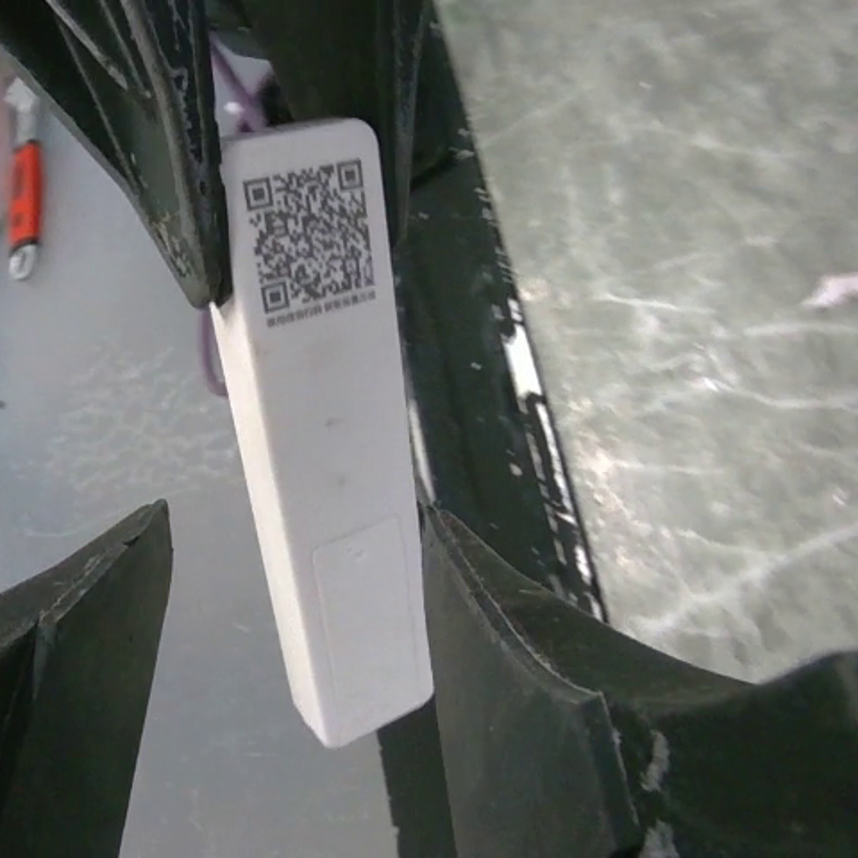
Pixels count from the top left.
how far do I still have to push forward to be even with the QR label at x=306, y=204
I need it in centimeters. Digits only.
4.5
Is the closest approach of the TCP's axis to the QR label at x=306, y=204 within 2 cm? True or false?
false
